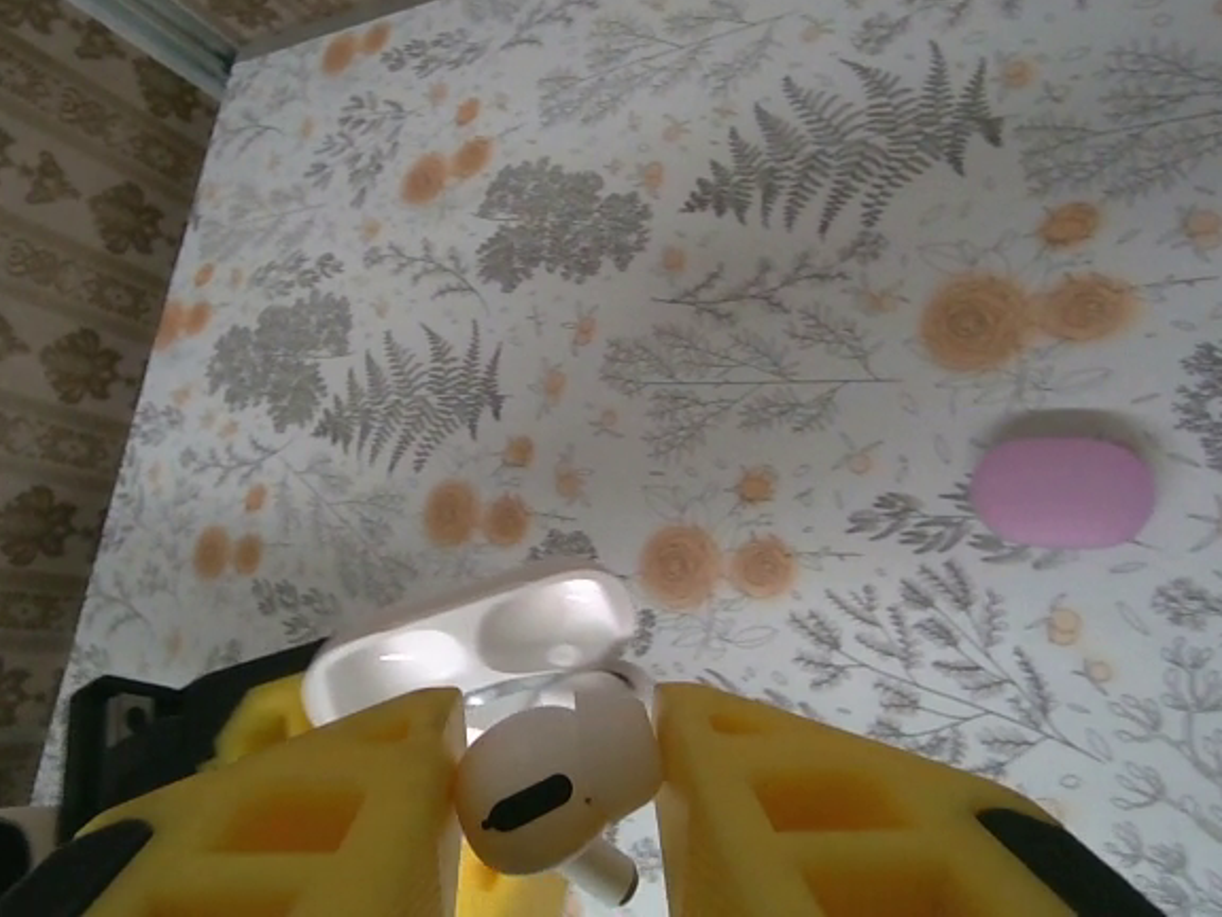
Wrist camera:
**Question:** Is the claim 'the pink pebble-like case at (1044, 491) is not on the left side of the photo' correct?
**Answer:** Yes

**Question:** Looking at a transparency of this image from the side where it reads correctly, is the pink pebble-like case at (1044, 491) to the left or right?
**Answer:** Right

